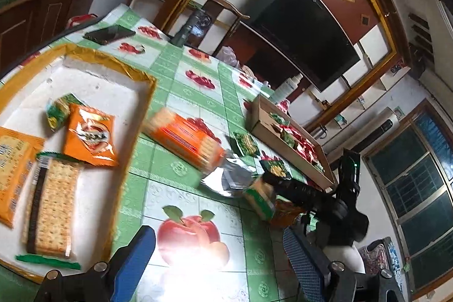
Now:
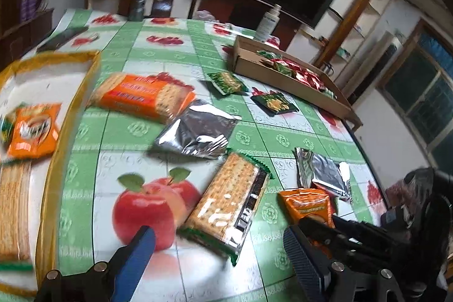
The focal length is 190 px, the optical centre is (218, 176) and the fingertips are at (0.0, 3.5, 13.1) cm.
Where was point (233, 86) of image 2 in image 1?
[250, 149]
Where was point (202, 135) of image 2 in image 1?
[234, 183]
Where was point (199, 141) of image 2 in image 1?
[232, 188]
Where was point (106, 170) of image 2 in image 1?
[154, 198]
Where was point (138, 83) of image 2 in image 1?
[186, 128]
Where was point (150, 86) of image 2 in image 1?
[194, 134]
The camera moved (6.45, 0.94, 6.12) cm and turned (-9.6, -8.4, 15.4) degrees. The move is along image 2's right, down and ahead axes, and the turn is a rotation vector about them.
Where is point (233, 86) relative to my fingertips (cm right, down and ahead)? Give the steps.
Match in image 1: (250, 149)
Lens distortion: small
Without the rotation = (250, 149) rotated by (9.6, 8.4, -15.4) degrees = (268, 102)
Disparity in x = 268 − 233 = 35 px
Pixels from centre = 268 − 218 = 50 px
Depth = (focal length × move right − pixels from centre × move ahead) ÷ disparity = (190 × 6.45 − 50 × 6.12) ÷ 35 = (1225.5 − 306) ÷ 35 = 919.5 ÷ 35 = 26.3 cm
Right of the camera ≈ 2.1 cm
Down from the camera ≈ -13.5 cm
From the fingertips = (right, down, depth) − fingertips = (2.1, -13.5, 26.3) − (0.0, 3.5, 13.1) = (2.1, -17.0, 13.2) cm
If I closed now, would that point be between the fingertips? no
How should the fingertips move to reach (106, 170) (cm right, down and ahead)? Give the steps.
Match in image 1: (154, 198)
Lens distortion: too large to triangulate
Depth ≈ 15.2 cm
Right of the camera ≈ -10.2 cm
Down from the camera ≈ -0.5 cm
From the fingertips = (right, down, depth) − fingertips = (-10.2, -0.5, 15.2) − (0.0, 3.5, 13.1) = (-10.2, -4.0, 2.1) cm
If I closed now, would that point be between the fingertips? no
